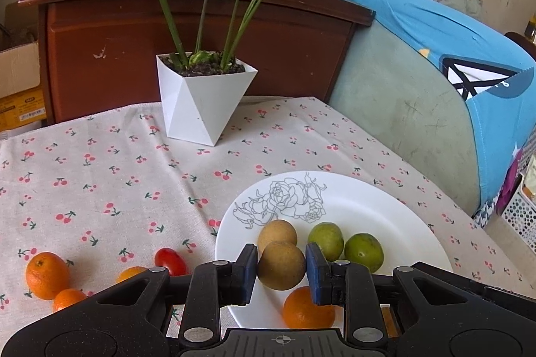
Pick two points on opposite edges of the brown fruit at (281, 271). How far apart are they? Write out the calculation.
Actual size ~ 2.4 cm
Endpoints: (281, 241), (281, 290)
Apparent size = 290 - 241 = 49 px
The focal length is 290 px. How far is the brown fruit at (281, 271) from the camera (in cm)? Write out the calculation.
Distance from the camera = focal length * actual size / apparent size = 290 * 2.4 / 49 = 14.2 cm
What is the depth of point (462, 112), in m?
0.334
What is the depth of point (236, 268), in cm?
10.7
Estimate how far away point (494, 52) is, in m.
0.276
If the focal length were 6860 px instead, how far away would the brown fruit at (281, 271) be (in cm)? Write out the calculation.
Distance from the camera = focal length * actual size / apparent size = 6860 * 2.4 / 49 = 336.0 cm
